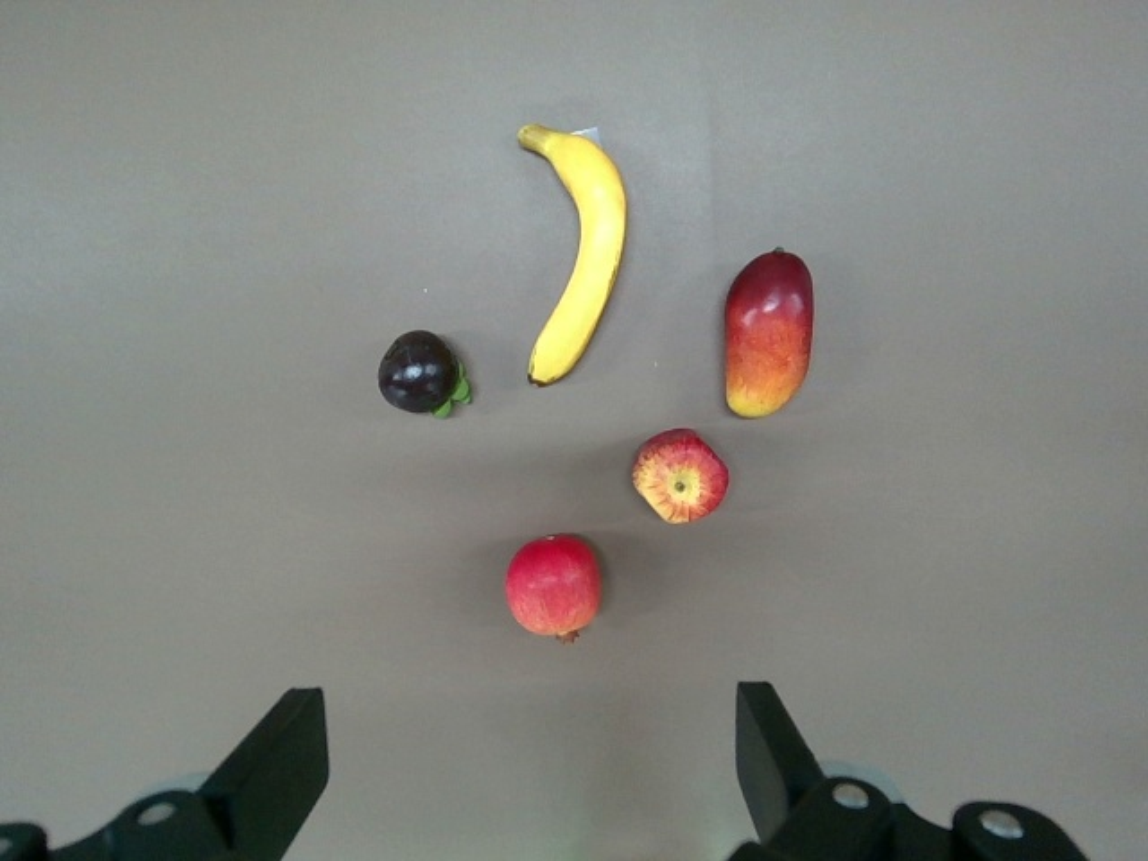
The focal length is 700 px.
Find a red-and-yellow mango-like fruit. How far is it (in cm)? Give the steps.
Pixel: (772, 291)
Opposite edges: (769, 253), (769, 413)
Size in the image = 413 − 253 = 160 px
Real size ≈ 11.4 cm
Distance from the camera = focal length × real size ÷ size in the image = 700 × 11.4 ÷ 160 = 49.9 cm
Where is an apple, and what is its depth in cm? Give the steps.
Pixel: (678, 474)
Opposite edges: (648, 441), (711, 510)
Size in the image = √((711 − 648)² + (510 − 441)²) = 93 px
Real size ≈ 6.8 cm
Distance from the camera = focal length × real size ÷ size in the image = 700 × 6.8 ÷ 93 = 51.2 cm
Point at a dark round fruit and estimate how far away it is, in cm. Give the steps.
Pixel: (420, 366)
Opposite edges: (402, 407), (436, 338)
Size in the image = √((436 − 402)² + (407 − 338)²) = 77 px
Real size ≈ 5.7 cm
Distance from the camera = focal length × real size ÷ size in the image = 700 × 5.7 ÷ 77 = 51.8 cm
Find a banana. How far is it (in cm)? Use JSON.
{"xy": [580, 162], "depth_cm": 49.4}
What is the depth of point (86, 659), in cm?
63.7
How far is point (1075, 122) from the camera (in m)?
0.494
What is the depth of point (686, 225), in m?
0.525
